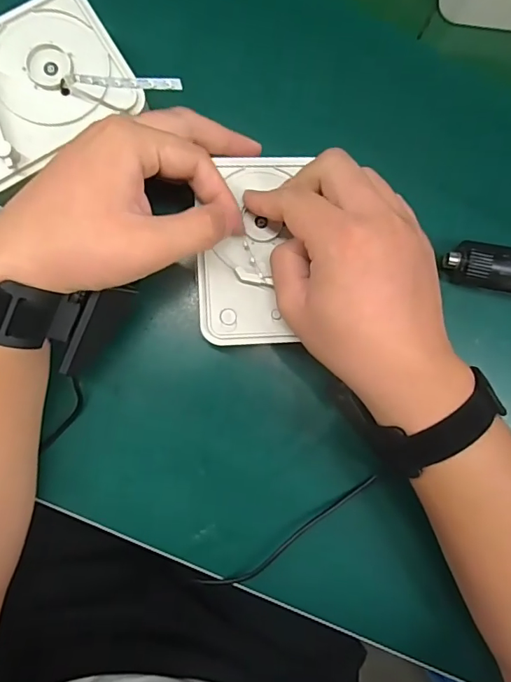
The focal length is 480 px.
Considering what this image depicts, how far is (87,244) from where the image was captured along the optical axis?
0.243 metres

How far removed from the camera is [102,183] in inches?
9.61

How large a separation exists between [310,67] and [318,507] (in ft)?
1.139

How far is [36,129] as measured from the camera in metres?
0.310

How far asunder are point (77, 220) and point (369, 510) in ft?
0.936

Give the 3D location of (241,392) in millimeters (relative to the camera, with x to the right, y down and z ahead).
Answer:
(-10, 38, 362)

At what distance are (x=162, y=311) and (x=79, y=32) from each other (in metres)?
0.189

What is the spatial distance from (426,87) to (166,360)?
0.309 metres

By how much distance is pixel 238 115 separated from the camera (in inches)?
15.09

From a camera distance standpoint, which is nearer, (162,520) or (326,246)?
(326,246)

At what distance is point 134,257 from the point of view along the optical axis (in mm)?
252

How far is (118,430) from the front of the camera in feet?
1.174

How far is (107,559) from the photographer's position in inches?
22.27

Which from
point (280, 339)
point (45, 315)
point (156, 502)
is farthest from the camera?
point (156, 502)

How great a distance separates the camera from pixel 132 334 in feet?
1.154

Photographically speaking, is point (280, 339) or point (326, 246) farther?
point (280, 339)

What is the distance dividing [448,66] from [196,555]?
44.5cm

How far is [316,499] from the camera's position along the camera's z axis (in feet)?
1.204

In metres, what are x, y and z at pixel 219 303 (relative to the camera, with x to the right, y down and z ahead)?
(-0.024, -0.025, 0.322)

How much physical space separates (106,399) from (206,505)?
0.107 meters

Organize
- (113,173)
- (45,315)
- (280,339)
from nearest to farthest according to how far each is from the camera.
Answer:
(113,173) → (45,315) → (280,339)

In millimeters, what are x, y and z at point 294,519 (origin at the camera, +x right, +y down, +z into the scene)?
(29, 133, 367)

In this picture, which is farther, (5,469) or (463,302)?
(463,302)
